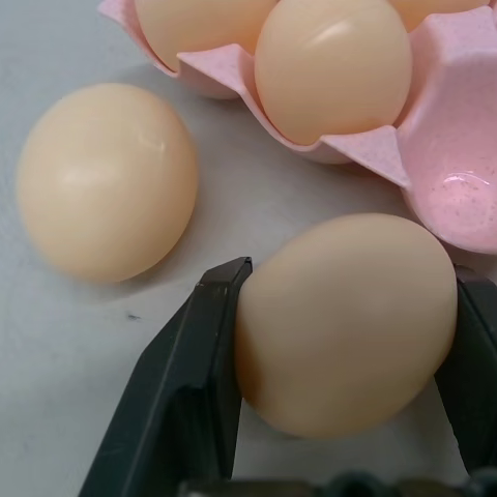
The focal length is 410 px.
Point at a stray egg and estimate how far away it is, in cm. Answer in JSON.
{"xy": [346, 316], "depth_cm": 7.1}
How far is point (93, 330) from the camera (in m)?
0.10
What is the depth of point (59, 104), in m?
0.09
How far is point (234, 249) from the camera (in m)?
0.11
